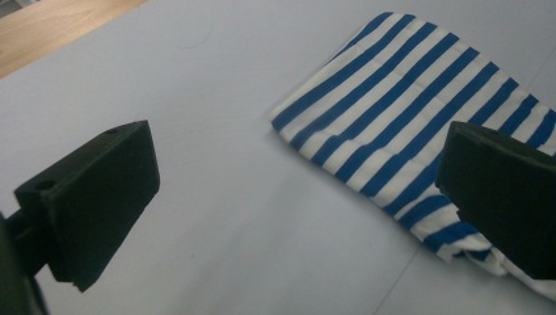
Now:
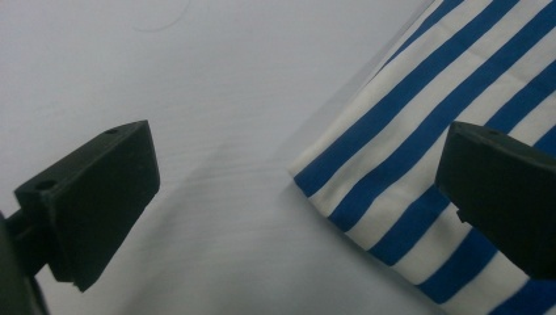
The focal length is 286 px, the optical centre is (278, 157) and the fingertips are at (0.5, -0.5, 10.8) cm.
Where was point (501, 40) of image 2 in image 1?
[409, 65]
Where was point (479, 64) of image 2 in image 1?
[399, 79]
